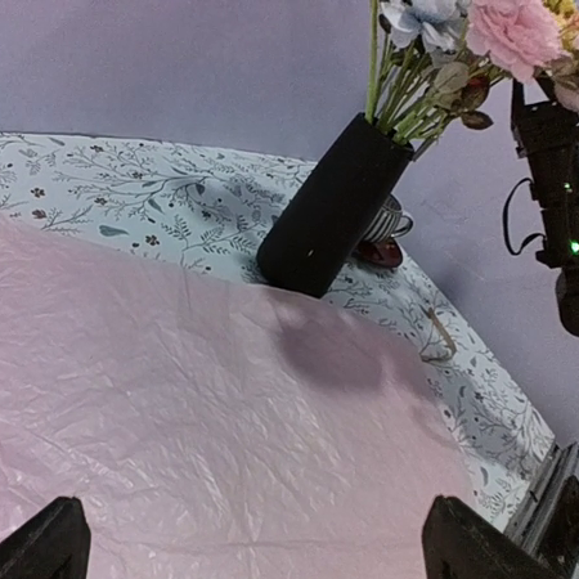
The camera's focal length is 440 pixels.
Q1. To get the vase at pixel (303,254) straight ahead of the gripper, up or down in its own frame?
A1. In the end effector's frame, pointing straight at the vase at pixel (303,254) requires the gripper to move down.

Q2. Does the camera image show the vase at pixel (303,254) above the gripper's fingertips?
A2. Yes.

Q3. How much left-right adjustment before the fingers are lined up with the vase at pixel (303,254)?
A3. The horizontal offset in the image from the tool tip to the vase at pixel (303,254) is 50 mm to the right.

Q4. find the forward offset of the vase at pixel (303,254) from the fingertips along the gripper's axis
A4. Ignoring sideways offset, the vase at pixel (303,254) is ahead of the fingertips along the gripper's axis by 384 mm.

